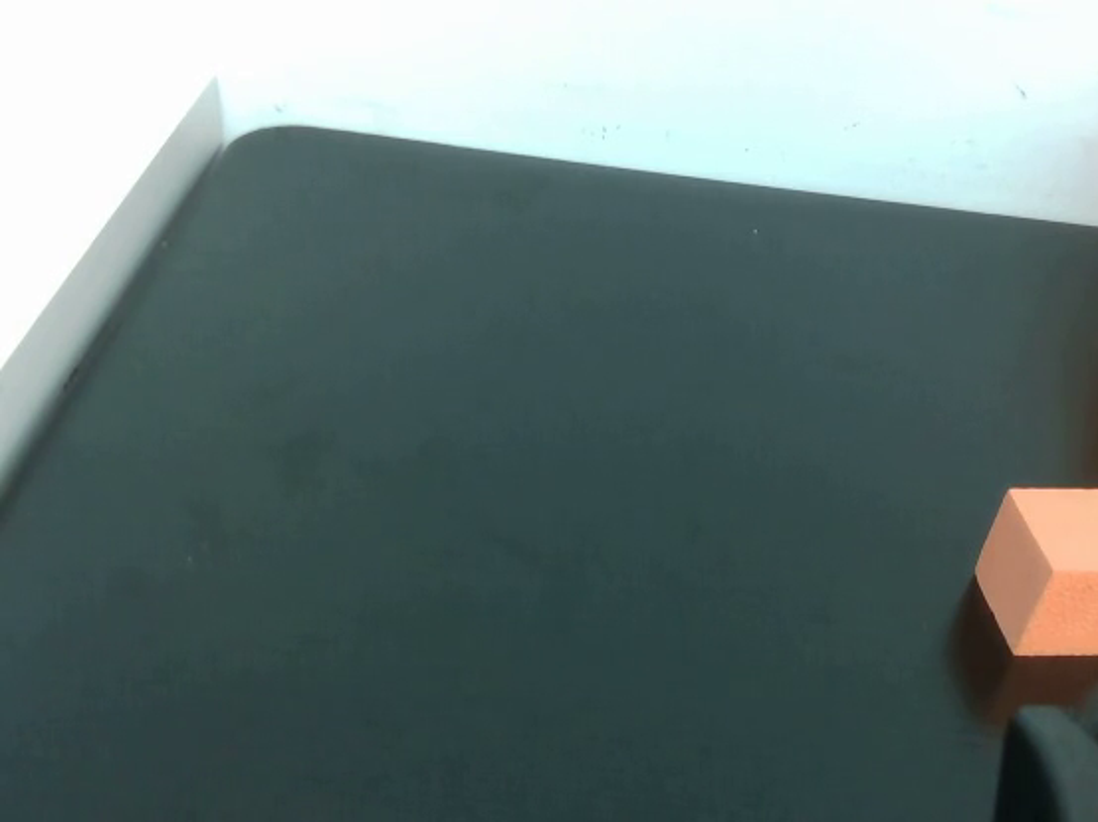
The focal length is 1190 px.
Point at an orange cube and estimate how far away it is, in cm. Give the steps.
Location: (1067, 563)
Opposite edges: (1071, 490), (1071, 654)
Apparent size = 654 - 490 = 164 px
True size ≈ 5.3 cm
Depth = focal length · true size / apparent size = 1190 · 5.3 / 164 = 38.5 cm
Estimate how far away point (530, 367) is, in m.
0.478
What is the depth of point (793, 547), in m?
0.412
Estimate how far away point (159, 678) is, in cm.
34.1
